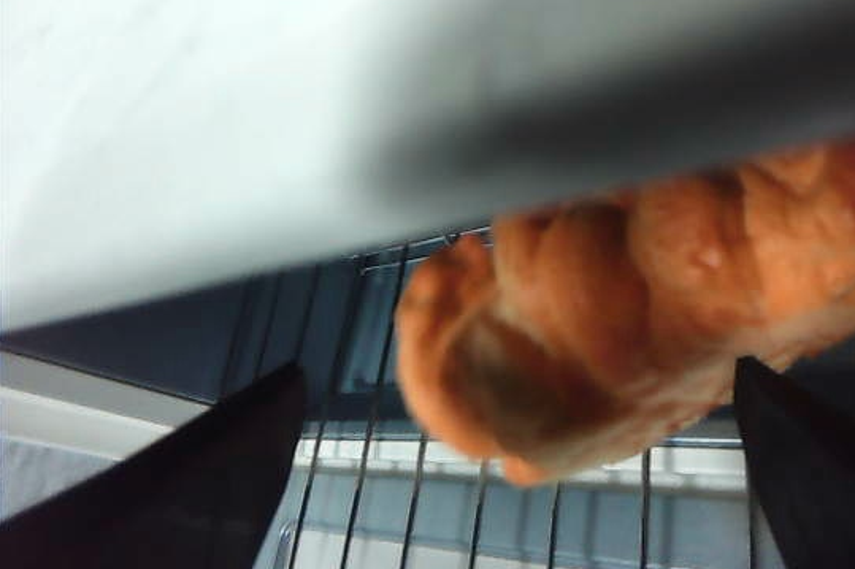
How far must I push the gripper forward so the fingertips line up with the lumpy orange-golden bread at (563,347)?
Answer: 7 millimeters
